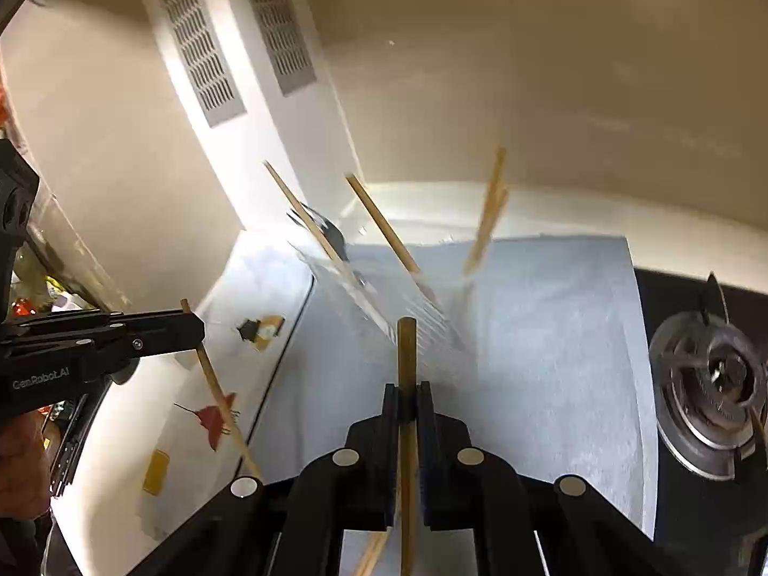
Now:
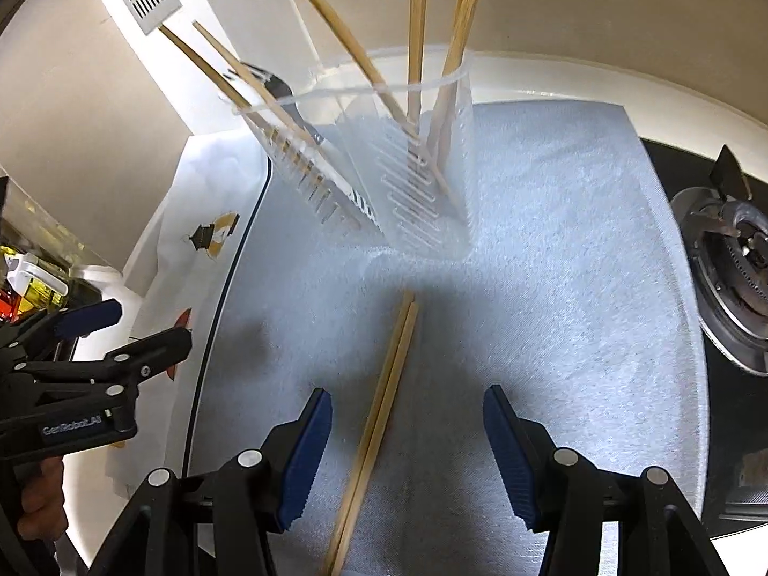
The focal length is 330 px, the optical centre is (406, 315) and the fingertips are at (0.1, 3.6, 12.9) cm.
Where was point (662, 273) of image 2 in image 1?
[628, 408]
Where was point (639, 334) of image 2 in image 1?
[603, 456]
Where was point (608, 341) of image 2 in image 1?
[578, 461]
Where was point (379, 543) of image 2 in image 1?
out of view
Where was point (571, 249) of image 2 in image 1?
[559, 385]
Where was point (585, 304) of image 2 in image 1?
[563, 431]
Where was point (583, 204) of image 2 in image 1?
[574, 345]
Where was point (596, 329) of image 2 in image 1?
[570, 450]
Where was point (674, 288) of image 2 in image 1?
[636, 421]
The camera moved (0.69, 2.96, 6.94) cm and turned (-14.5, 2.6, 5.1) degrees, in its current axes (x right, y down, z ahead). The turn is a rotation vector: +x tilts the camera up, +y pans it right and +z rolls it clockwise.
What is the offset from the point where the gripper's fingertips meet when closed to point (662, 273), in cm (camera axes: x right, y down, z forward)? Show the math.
Same point in image 1: (628, 408)
Lens distortion: too large to triangulate
Depth ≈ 17.0 cm
Right of the camera ≈ 17.1 cm
Down from the camera ≈ -2.8 cm
From the fingertips = (right, down, depth) − fingertips = (17.1, -2.8, 17.0) − (0.1, 3.6, 12.9) = (17.0, -6.4, 4.1) cm
Would the fingertips close on that exact spot? no
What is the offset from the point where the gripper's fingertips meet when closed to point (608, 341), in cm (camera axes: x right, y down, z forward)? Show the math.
Same point in image 1: (578, 461)
Lens distortion: too large to triangulate
Depth ≈ 18.6 cm
Right of the camera ≈ 13.3 cm
Down from the camera ≈ 1.7 cm
From the fingertips = (right, down, depth) − fingertips = (13.3, 1.7, 18.6) − (0.1, 3.6, 12.9) = (13.2, -1.9, 5.7) cm
Would the fingertips close on that exact spot? no
